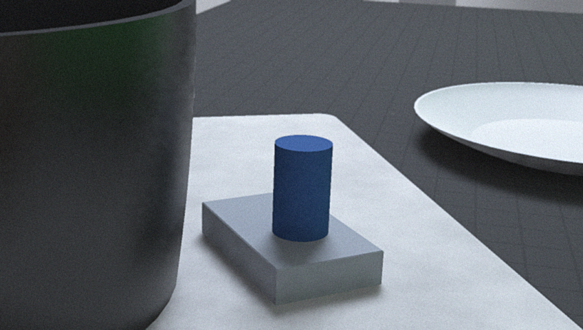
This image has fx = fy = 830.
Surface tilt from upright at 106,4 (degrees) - 1 deg
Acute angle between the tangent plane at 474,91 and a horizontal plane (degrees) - 32 deg
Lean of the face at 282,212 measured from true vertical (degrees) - 0 deg
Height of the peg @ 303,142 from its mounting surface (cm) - 4.0 centimeters
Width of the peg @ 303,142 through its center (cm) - 2.5 centimeters
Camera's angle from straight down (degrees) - 72 deg
